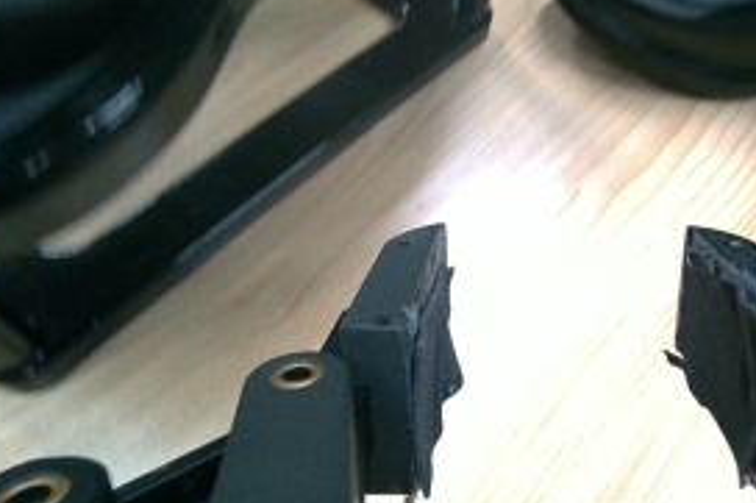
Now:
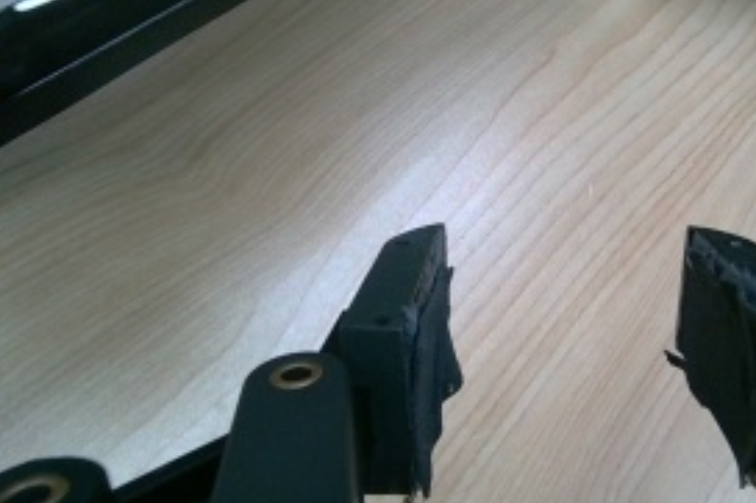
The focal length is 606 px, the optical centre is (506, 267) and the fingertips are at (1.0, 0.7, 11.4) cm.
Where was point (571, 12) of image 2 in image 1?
[592, 152]
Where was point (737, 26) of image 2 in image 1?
[737, 152]
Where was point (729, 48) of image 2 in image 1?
[730, 174]
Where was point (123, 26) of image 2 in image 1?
[240, 198]
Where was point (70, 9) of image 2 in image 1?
[203, 189]
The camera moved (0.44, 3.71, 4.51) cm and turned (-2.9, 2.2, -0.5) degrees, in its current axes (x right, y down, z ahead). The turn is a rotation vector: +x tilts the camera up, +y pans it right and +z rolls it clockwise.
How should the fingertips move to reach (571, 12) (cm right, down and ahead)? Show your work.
In image 1: (592, 152)
Lens distortion: small
Corrected for the turn = (592, 152) rotated by (2.9, -2.2, 0.5) degrees = (570, 121)
Parallax in y = 121 - 12 = 109 px
Pixels from centre = 121 - 267 = -146 px
Depth = (focal length × move down - pixels from centre × move ahead) / parallax = (606 × 3.71 - (-146) × 4.51) / 109 = (2248.26 - (-658.46)) / 109 = 2906.72 / 109 = 26.7 cm
Right of the camera = (x - centre x) × depth / focal length = (571 - 506) × 26.7 / 606 = 2.9 cm
Down from the camera = (y - centre y) × depth / focal length = (12 - 267) × 26.7 / 606 = -11.2 cm
From the fingertips = (right, down, depth) - fingertips = (2.9, -11.2, 26.7) - (1.0, 0.7, 11.4) = (1.9, -11.9, 15.3) cm
If I closed now, would that point be between the fingertips? no
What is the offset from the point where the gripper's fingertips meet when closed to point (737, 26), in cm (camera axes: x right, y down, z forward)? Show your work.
In image 1: (737, 152)
Lens distortion: small
Corrected for the turn = (737, 152) rotated by (2.9, -2.2, 0.5) degrees = (714, 124)
Parallax in y = 124 - 26 = 98 px
Pixels from centre = 124 - 267 = -143 px
Depth = (focal length × move down - pixels from centre × move ahead) / parallax = (606 × 3.71 - (-143) × 4.51) / 98 = (2248.26 - (-644.93)) / 98 = 2893.19 / 98 = 29.5 cm
Right of the camera ≈ 11.4 cm
Down from the camera ≈ -11.9 cm
From the fingertips = (right, down, depth) - fingertips = (11.4, -11.9, 29.5) - (1.0, 0.7, 11.4) = (10.4, -12.6, 18.1) cm
If I closed now, would that point be between the fingertips? no
